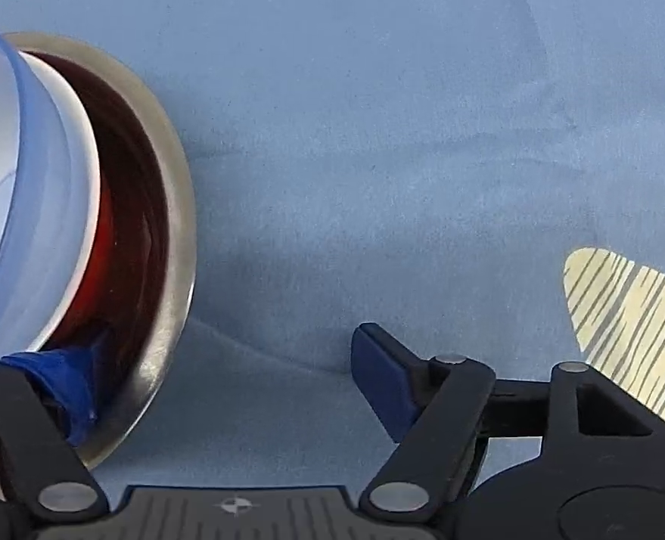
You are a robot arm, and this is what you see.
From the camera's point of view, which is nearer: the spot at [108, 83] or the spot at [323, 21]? spot at [108, 83]
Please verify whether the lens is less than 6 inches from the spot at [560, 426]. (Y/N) Y.
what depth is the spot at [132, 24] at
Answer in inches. 7.9
